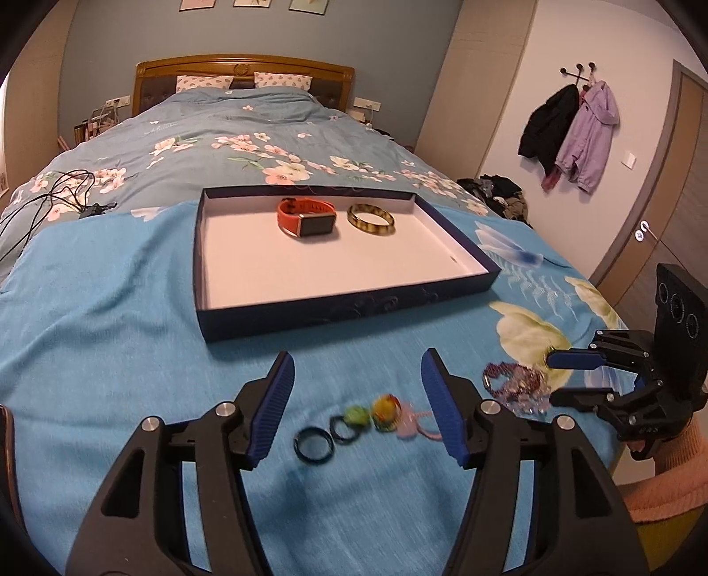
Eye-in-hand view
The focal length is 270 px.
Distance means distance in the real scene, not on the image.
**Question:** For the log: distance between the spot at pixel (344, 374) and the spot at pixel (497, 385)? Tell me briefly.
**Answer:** About 128 mm.

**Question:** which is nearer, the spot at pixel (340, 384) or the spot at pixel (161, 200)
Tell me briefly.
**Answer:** the spot at pixel (340, 384)

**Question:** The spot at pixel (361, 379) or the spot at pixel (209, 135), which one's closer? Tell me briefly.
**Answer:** The spot at pixel (361, 379).

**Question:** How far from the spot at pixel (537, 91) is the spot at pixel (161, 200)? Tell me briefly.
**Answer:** 2153 mm or so.

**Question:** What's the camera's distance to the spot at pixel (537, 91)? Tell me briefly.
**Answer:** Roughly 1200 mm.

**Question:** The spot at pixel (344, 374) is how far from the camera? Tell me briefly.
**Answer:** Looks like 173 mm.

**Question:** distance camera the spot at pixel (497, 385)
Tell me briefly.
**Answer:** 193 mm.

